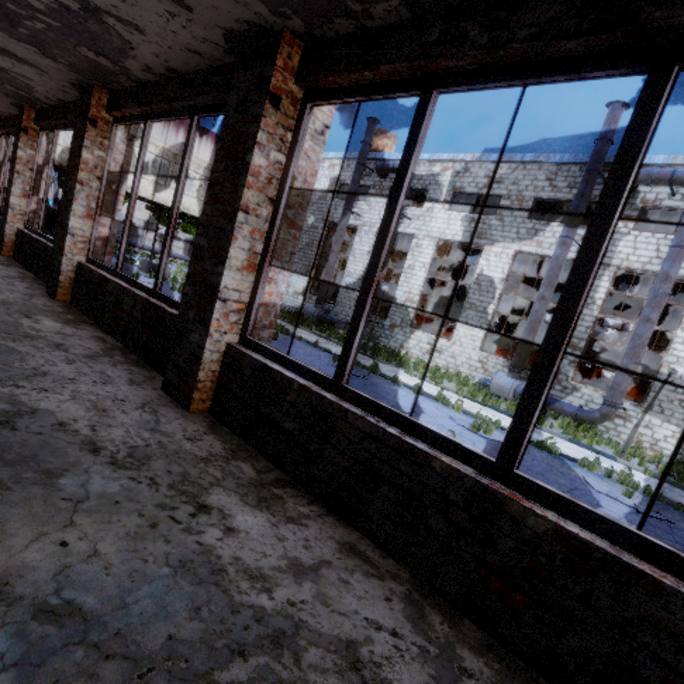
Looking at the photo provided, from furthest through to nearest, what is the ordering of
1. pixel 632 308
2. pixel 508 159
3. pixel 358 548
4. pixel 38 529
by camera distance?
pixel 632 308 → pixel 508 159 → pixel 358 548 → pixel 38 529

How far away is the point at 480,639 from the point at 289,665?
41.2 inches

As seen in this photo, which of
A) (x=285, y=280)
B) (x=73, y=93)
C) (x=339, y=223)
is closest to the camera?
(x=285, y=280)

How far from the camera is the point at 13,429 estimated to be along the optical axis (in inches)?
108

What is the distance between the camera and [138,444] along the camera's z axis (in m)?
3.08

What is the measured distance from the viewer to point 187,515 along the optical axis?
95.2 inches

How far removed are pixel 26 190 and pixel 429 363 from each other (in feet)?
64.3

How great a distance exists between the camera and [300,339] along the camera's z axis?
20135 mm

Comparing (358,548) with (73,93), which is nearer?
(358,548)

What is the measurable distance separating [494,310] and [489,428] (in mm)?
11709

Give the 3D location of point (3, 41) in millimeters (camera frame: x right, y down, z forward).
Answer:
(-4374, -3840, 5914)

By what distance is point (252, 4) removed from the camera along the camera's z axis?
3.45 m

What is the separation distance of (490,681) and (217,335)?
312 cm

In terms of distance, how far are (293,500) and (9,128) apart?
535 inches

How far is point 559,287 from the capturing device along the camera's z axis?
127 feet

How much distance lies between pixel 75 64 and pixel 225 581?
680cm

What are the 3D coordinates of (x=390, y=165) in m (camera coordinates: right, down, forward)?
(2.70, -10.05, 26.93)

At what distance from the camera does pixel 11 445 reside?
257 centimetres

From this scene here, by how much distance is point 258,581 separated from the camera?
2067mm

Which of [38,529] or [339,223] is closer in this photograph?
[38,529]

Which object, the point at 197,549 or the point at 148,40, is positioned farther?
the point at 148,40

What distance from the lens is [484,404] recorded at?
17.6 m

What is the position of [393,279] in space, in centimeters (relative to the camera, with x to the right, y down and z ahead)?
(407, -496, 3744)
